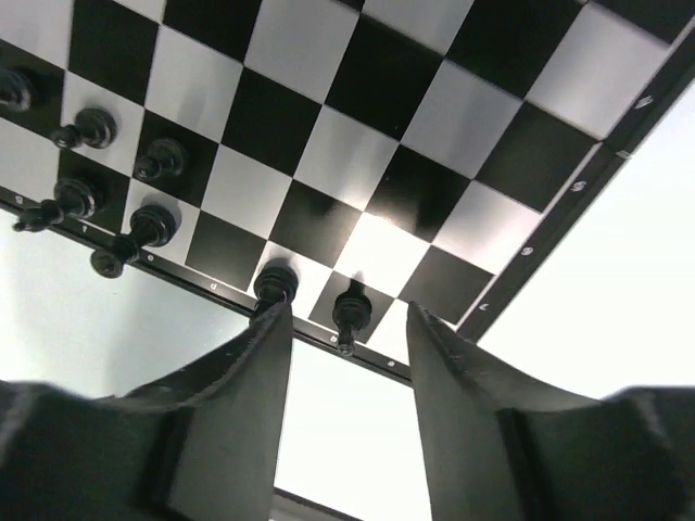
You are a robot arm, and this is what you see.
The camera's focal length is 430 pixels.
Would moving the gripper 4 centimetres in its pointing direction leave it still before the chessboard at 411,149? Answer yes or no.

yes

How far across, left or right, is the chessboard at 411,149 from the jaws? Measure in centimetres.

right by 2.3 centimetres

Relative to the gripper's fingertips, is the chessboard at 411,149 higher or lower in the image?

higher

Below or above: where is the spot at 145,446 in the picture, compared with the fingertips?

below

